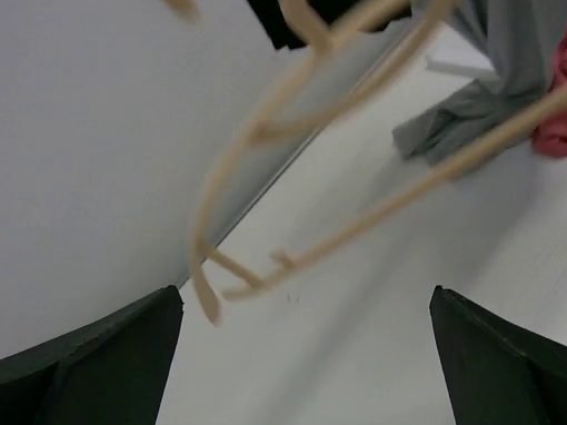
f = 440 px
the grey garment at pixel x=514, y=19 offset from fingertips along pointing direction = 38.9cm
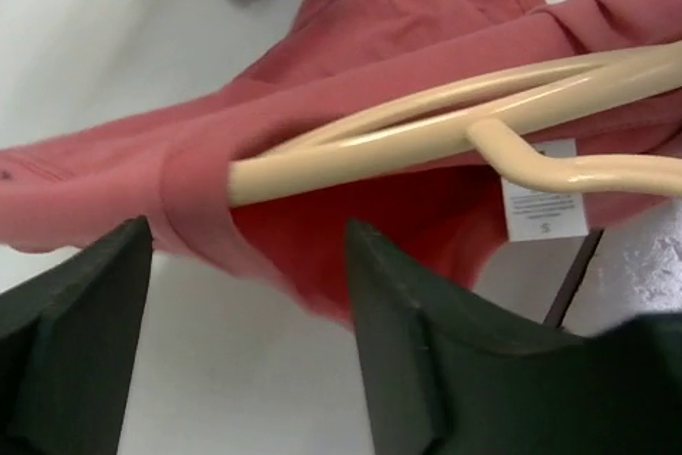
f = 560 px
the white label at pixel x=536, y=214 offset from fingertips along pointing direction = 2.9cm
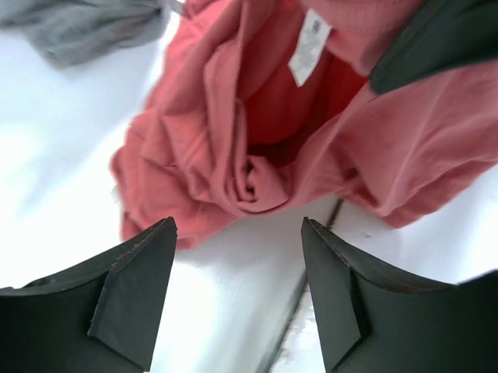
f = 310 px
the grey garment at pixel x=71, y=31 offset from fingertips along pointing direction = 32.7cm
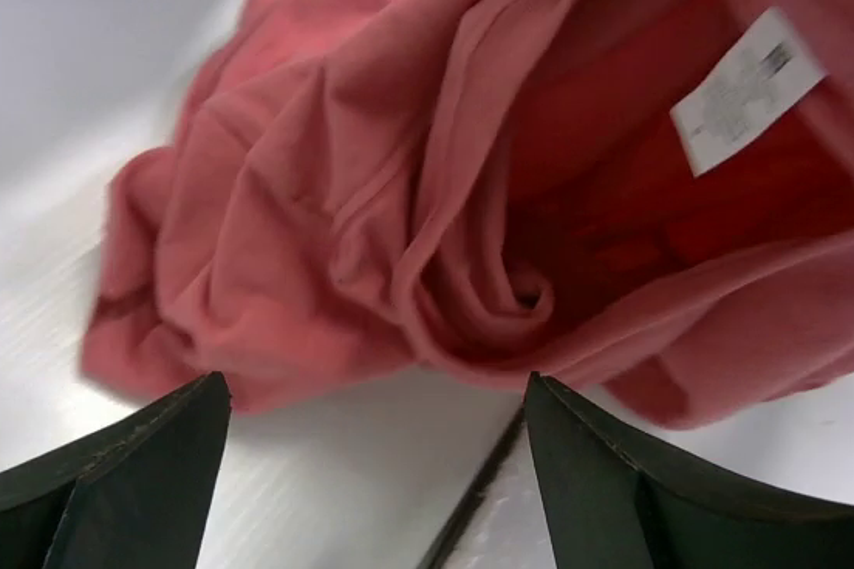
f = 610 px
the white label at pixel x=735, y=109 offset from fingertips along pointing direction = 6.7cm
